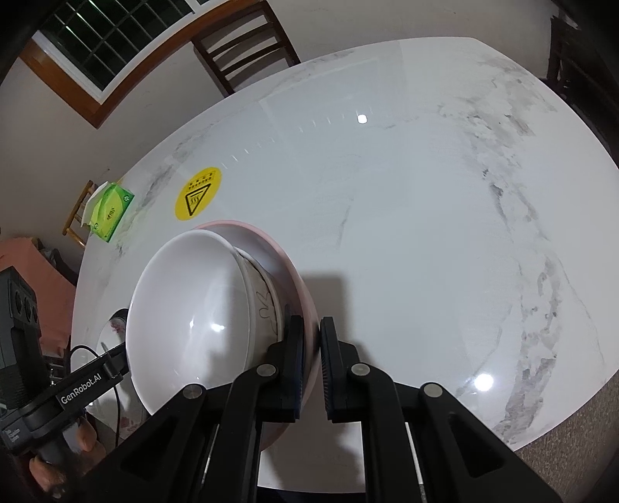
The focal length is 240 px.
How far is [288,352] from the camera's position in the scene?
90 mm

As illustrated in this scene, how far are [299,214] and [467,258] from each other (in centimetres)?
16.5

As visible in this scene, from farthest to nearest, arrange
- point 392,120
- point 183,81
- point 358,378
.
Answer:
1. point 183,81
2. point 392,120
3. point 358,378

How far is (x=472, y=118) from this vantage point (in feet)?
0.676

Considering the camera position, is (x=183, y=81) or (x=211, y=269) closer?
(x=211, y=269)

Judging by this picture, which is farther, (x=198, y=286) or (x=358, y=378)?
(x=198, y=286)

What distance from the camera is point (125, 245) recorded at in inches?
14.98

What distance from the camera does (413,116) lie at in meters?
0.237

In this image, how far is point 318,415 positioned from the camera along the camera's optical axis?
6.44 inches

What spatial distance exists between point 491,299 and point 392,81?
0.342 meters

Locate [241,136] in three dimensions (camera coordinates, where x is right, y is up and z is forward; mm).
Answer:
(-111, 211, 345)

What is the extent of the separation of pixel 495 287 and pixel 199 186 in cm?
39.5

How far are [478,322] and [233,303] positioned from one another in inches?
7.23

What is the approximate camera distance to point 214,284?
0.515ft

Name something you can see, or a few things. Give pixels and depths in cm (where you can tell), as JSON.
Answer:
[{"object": "white bowl", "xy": [185, 309], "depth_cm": 15.5}, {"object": "pink plate", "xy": [288, 266]}]

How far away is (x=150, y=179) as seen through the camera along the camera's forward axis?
1.444 feet

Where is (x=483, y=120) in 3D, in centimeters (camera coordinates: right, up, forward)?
(22.2, 18.1, 20.0)

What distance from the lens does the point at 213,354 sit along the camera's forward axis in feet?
0.497
